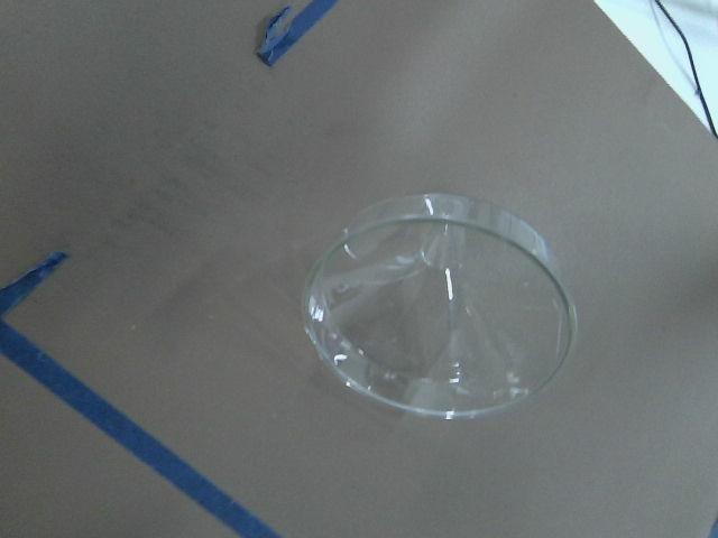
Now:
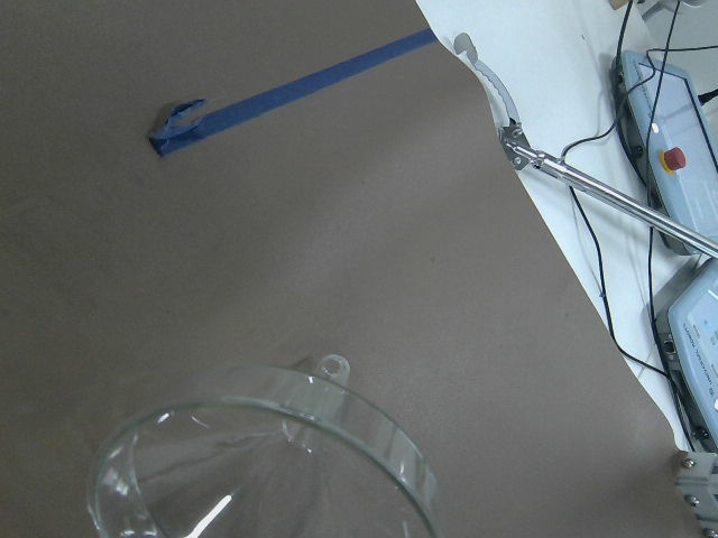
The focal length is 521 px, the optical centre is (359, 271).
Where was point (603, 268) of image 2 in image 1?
[694, 63]
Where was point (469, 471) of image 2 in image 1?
[582, 269]
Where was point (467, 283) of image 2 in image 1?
[552, 108]
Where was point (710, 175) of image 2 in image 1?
out of view
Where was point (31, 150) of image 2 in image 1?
[180, 89]
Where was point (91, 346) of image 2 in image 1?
[269, 226]
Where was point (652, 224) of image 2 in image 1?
out of view
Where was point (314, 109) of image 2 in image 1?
out of view
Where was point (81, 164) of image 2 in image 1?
[216, 90]
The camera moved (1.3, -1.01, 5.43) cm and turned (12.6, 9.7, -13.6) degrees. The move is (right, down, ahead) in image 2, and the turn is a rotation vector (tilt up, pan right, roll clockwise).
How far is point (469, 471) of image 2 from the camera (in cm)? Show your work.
Same point in image 1: (582, 269)
Lens distortion: small
Corrected for the turn = (582, 269) rotated by (-12.6, -9.7, 13.6) degrees = (471, 423)
Parallax in y = 423 − 471 = -48 px
Pixels from centre = 423 − 271 = 152 px
Depth = (focal length × move down − pixels from centre × move ahead) / parallax = (521 × (-1.01) − 152 × 5.43) / (-48) = (-526.21 − 825.36) / (-48) = -1351.57 / (-48) = 28.2 cm
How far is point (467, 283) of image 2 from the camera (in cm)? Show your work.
Same point in image 1: (552, 108)
Lens distortion: small
Corrected for the turn = (552, 108) rotated by (-12.6, -9.7, 13.6) degrees = (469, 267)
Parallax in y = 267 − 283 = -16 px
Pixels from centre = 267 − 271 = -4 px
Depth = (focal length × move down − pixels from centre × move ahead) / parallax = (521 × (-1.01) − (-4) × 5.43) / (-16) = (-526.21 − (-21.72)) / (-16) = -504.49 / (-16) = 31.5 cm
